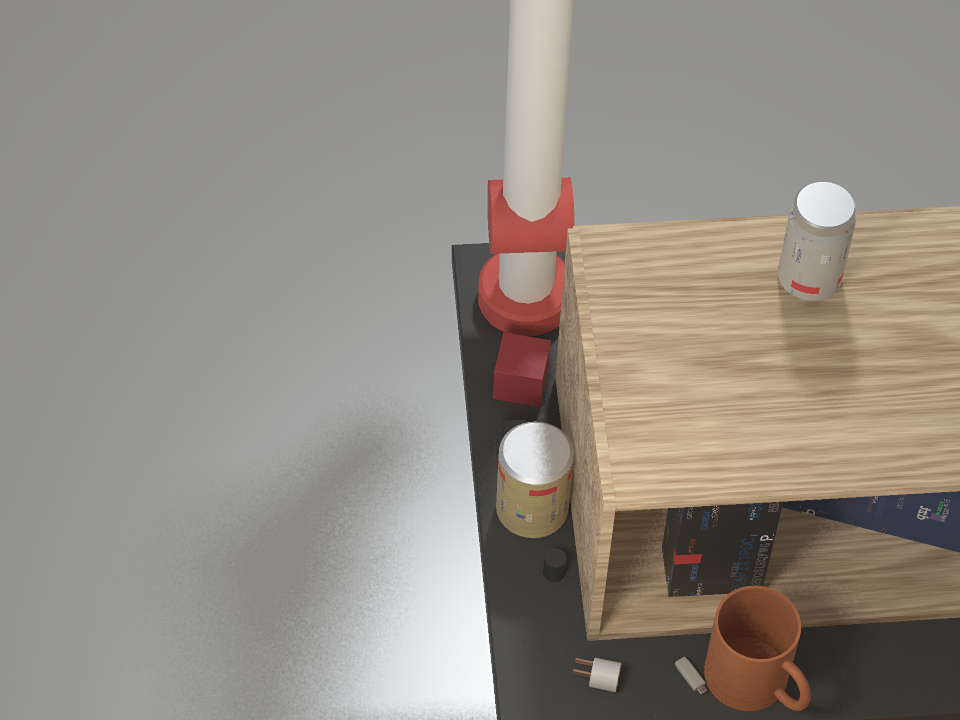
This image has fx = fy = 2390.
Going straight from the cube located at [521, 369] to the cap located at [554, 565] covers 22 cm.
Taking depth into account, the can located at [534, 479] and the charger located at [601, 673] are 20 cm apart.
Point [552, 318] and point [58, 585] sit about 88 cm from each other.
In this image, the depth of the charger located at [601, 673] is roughly 230 cm.
Comparing how far point [58, 585] and the cube located at [521, 369] are from the camera, the nearer is the cube located at [521, 369].
Measured in 3D, the distance from point [559, 425] to point [107, 651] is 82 cm.
